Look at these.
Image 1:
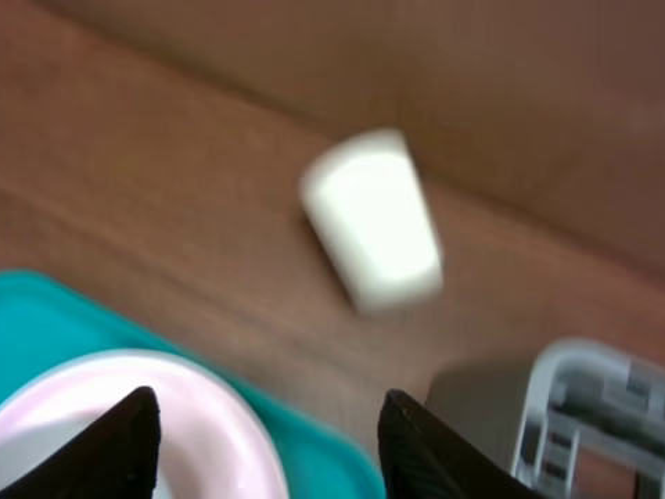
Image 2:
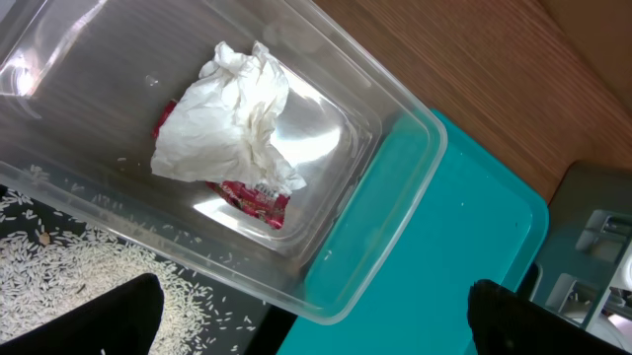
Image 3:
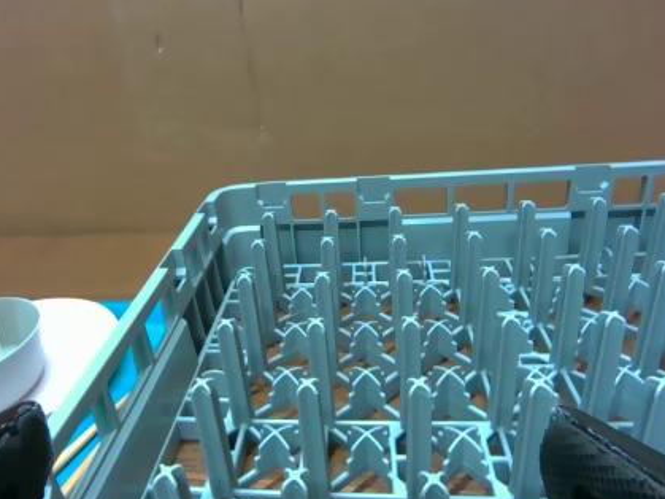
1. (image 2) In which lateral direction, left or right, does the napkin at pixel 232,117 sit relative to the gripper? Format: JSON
{"result": "left"}
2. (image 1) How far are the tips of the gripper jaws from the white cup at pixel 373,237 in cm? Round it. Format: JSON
{"result_cm": 20}
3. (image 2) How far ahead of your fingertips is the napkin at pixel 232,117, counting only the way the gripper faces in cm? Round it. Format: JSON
{"result_cm": 18}
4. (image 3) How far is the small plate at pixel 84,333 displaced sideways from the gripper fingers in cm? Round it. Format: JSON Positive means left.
{"left_cm": 18}
